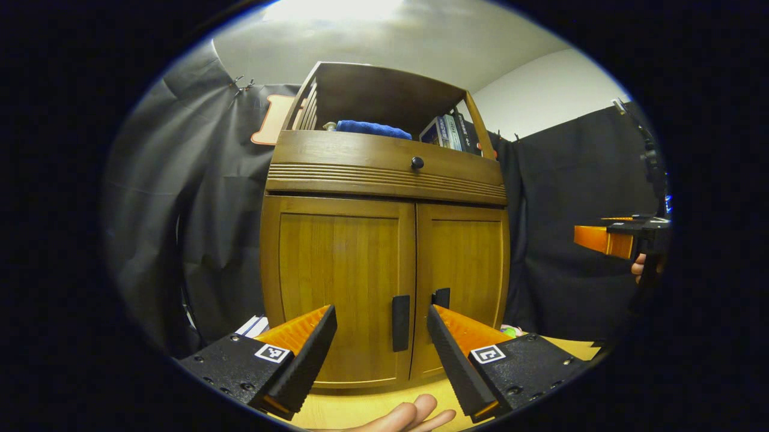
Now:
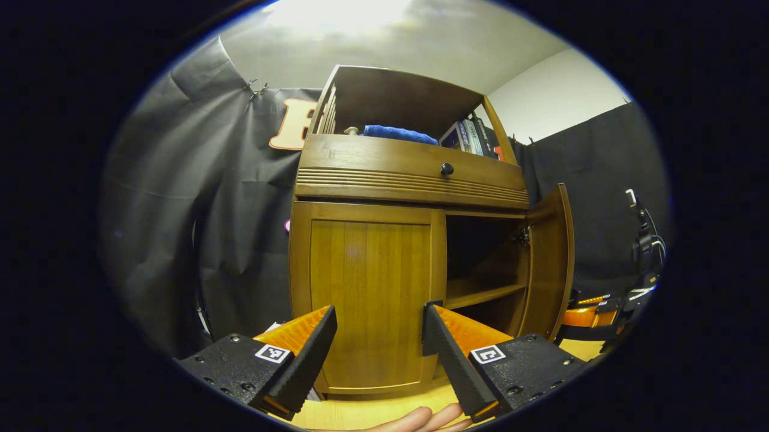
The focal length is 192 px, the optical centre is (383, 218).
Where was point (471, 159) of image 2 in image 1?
[445, 153]
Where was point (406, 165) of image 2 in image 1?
[376, 159]
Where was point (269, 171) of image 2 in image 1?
[250, 166]
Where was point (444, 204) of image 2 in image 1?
[413, 198]
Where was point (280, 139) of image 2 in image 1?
[261, 134]
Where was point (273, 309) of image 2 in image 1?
[253, 304]
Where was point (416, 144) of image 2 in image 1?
[388, 138]
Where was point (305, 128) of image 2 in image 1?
[283, 124]
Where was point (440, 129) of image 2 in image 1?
[420, 125]
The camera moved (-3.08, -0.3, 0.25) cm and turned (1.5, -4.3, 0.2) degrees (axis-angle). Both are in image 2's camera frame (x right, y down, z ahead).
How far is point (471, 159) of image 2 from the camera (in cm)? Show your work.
In image 1: (445, 153)
Lens distortion: too large to triangulate
Depth by eye ≈ 37.7 cm
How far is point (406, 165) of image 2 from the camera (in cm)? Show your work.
In image 1: (376, 159)
Lens distortion: too large to triangulate
Depth by eye ≈ 33.8 cm
